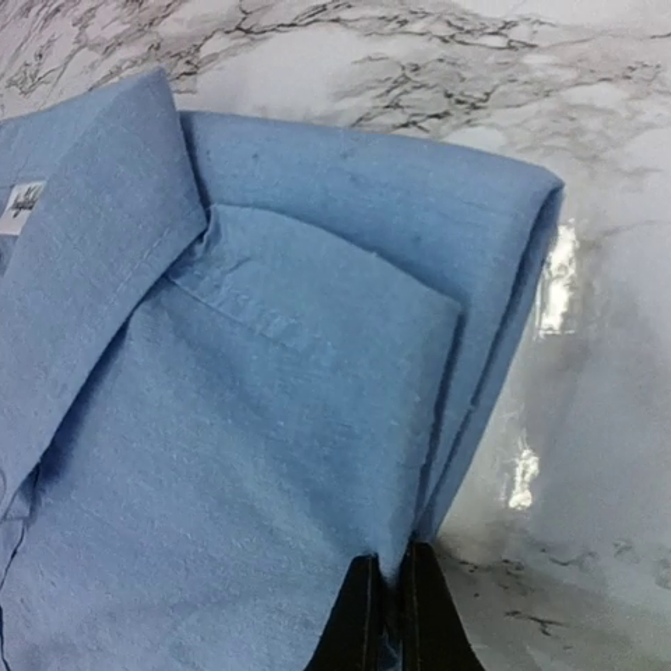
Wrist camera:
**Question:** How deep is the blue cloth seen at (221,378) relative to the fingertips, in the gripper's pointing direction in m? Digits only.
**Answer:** 0.030

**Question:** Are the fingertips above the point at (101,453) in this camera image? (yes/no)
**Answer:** No

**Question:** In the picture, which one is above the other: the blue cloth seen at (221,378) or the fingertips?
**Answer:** The blue cloth seen at (221,378)

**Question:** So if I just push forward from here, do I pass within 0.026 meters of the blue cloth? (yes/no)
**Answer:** No

